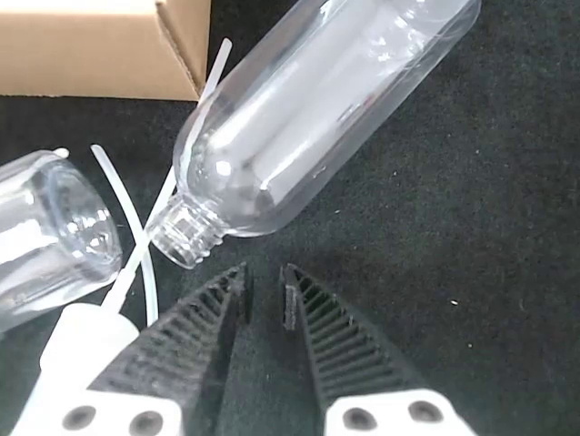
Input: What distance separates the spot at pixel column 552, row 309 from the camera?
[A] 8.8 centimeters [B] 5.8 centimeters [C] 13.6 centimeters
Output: [C] 13.6 centimeters
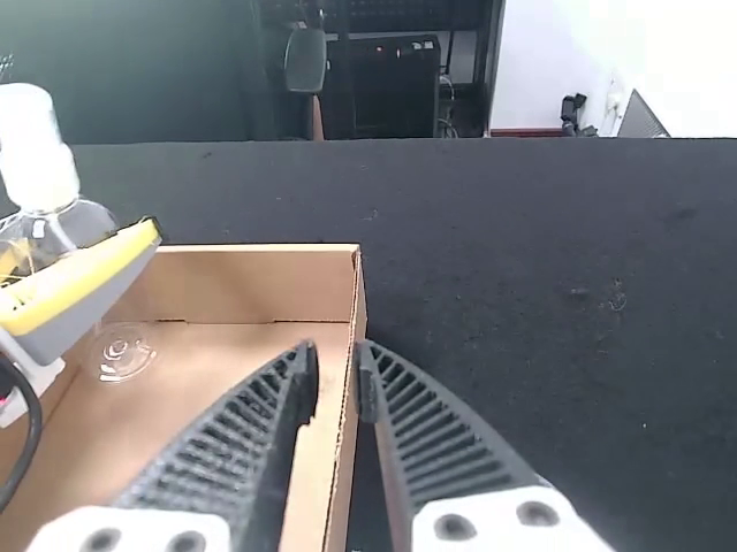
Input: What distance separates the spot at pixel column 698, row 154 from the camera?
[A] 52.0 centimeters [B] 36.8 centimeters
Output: [B] 36.8 centimeters
